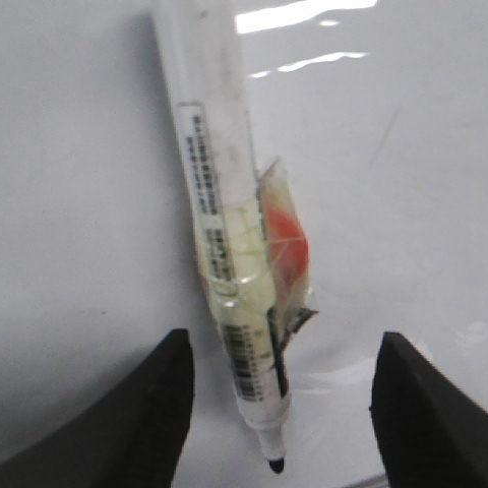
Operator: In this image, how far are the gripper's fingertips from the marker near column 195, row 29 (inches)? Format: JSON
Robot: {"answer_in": 3.0}
